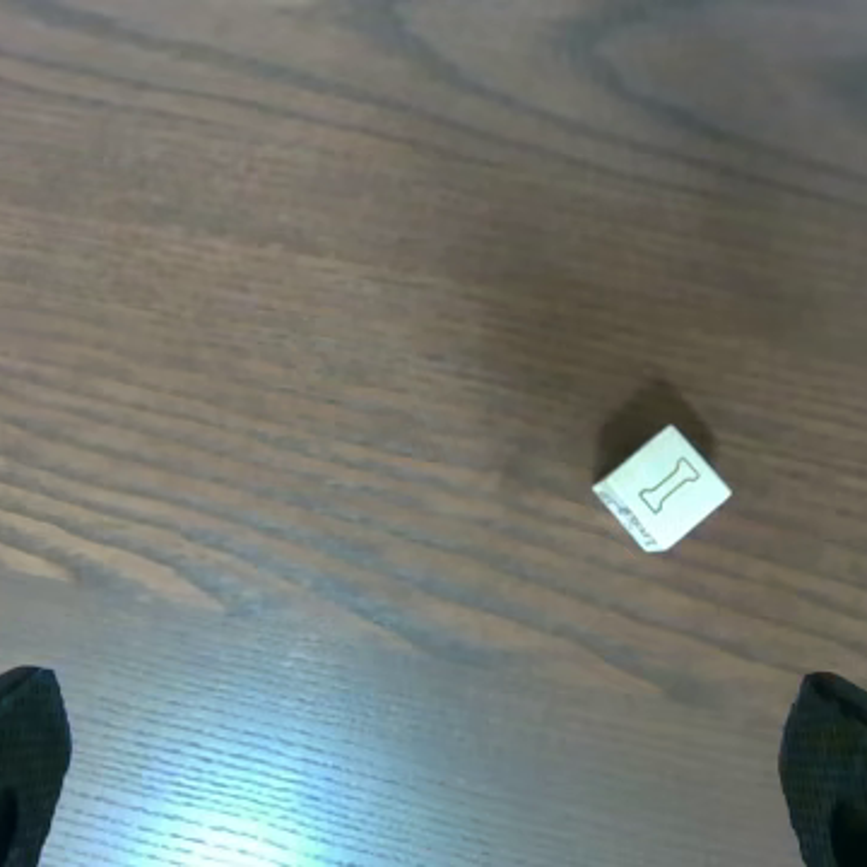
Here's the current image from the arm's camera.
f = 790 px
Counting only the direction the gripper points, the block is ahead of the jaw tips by 151 millimetres.
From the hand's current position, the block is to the right.
